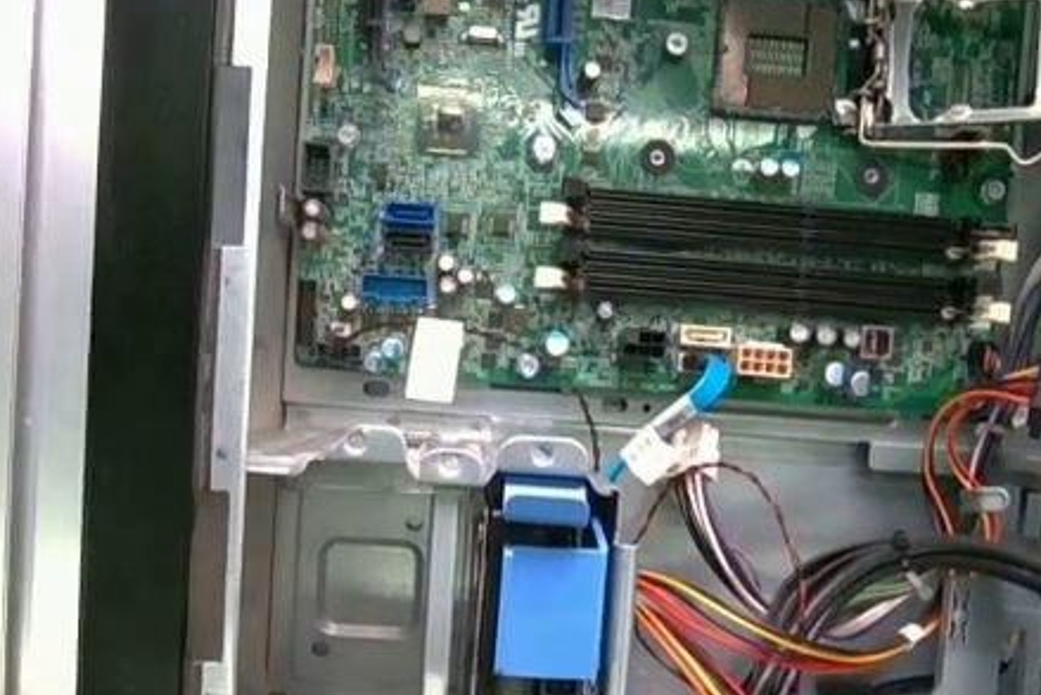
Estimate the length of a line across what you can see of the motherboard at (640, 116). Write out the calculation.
Real size ≈ 22.6 cm
Edge pixels: (305, 95), (970, 137)
Apparent size = sqrt((970 - 305)^2 + (137 - 95)^2) = 666 px
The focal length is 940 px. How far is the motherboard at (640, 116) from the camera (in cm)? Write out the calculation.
Distance from the camera = focal length * real size / apparent size = 940 * 22.6 / 666 = 31.9 cm
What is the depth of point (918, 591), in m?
0.323
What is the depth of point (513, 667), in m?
0.186
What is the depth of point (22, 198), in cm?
33.0
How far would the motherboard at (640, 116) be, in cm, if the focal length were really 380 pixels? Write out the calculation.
Distance from the camera = focal length * real size / apparent size = 380 * 22.6 / 666 = 12.9 cm
